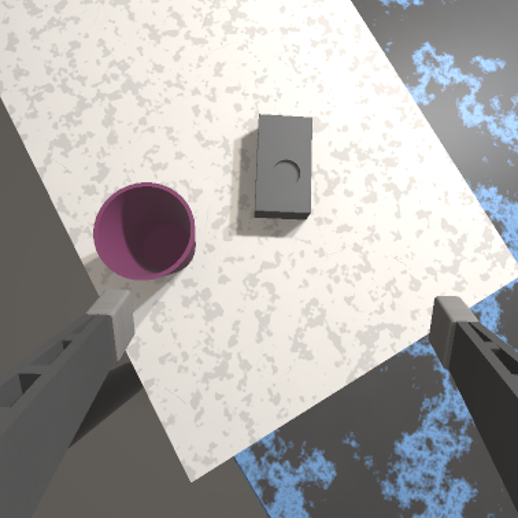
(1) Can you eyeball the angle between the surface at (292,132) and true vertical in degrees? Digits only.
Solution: 90
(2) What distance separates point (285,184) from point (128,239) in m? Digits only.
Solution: 0.139
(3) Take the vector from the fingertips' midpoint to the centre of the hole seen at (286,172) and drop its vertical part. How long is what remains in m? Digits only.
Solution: 0.117
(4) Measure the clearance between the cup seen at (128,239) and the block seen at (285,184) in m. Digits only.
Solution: 0.053
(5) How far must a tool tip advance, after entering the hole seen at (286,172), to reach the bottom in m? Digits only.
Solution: 0.003
